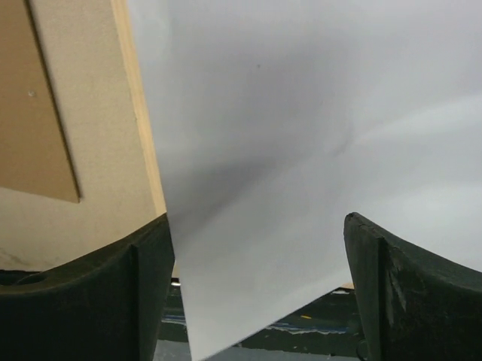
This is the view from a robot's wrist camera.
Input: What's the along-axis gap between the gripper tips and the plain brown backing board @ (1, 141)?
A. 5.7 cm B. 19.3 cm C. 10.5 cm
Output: C. 10.5 cm
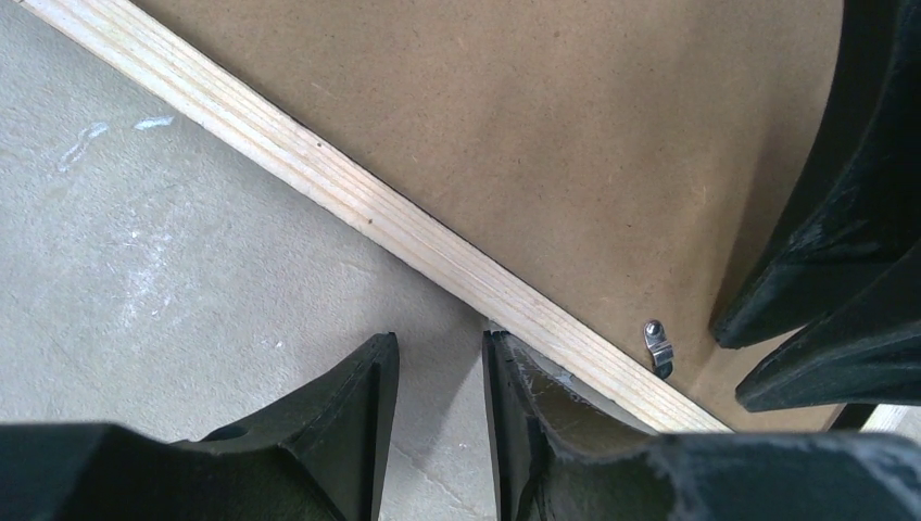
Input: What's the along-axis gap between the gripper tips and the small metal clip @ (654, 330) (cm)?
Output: 1.2 cm
